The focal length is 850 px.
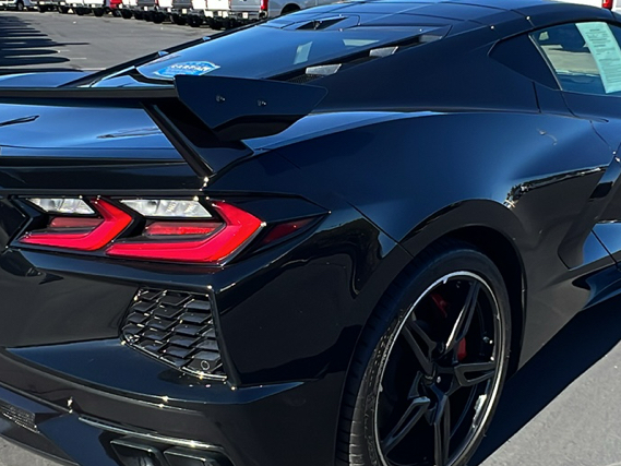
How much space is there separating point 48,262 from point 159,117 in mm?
464

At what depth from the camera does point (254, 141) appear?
2.10 m

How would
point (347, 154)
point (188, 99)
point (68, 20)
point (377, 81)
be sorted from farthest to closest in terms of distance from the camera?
point (68, 20), point (377, 81), point (347, 154), point (188, 99)

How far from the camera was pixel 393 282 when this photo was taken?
225 centimetres

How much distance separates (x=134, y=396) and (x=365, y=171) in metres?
0.81

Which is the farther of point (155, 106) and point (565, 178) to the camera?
point (565, 178)

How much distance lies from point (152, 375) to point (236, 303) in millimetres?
279

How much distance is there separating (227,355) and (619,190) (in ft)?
6.49

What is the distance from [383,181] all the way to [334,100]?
1.31ft

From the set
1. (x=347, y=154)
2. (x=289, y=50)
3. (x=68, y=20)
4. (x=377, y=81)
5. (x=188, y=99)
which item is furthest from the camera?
(x=68, y=20)

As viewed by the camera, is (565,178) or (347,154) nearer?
(347,154)

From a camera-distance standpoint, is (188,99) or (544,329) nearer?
(188,99)

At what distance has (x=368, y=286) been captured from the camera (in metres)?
2.15

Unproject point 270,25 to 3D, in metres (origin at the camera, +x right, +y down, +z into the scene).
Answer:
(-0.17, -0.91, 3.78)

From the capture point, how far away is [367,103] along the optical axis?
256 centimetres

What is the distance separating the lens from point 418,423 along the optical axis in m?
2.55

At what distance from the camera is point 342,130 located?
2294mm

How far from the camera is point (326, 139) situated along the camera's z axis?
222 cm

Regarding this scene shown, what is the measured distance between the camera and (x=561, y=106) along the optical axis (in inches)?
122

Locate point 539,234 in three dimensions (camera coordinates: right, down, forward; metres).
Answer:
(0.77, 0.00, 2.81)

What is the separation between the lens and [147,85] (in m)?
1.95

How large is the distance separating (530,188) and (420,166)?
57cm

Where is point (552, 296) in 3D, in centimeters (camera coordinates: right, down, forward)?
(86, 22, 297)
